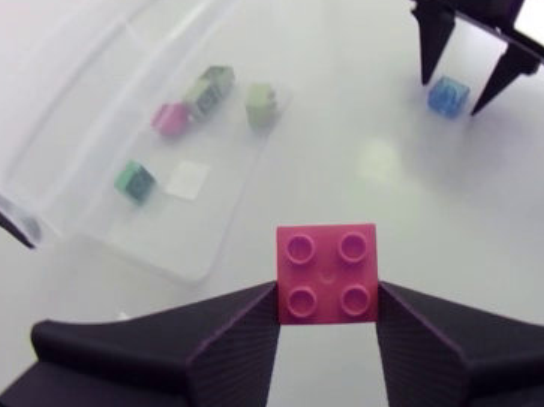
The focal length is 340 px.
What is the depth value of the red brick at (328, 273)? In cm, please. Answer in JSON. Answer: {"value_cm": 10.7}
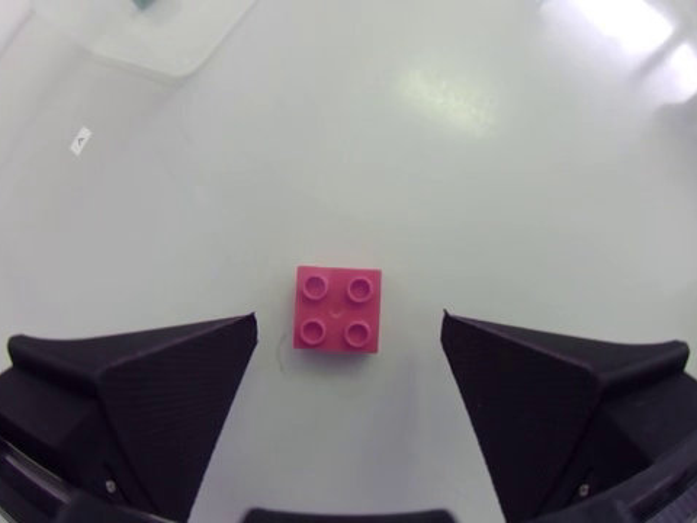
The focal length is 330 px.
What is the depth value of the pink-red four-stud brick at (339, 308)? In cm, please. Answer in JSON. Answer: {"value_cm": 12.1}
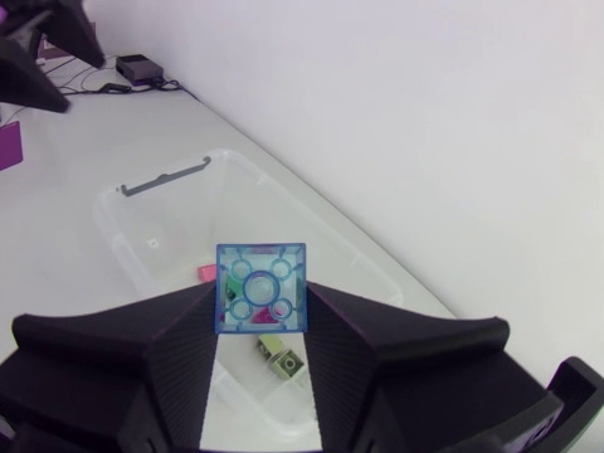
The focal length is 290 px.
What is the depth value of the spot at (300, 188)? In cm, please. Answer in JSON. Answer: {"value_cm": 64.3}
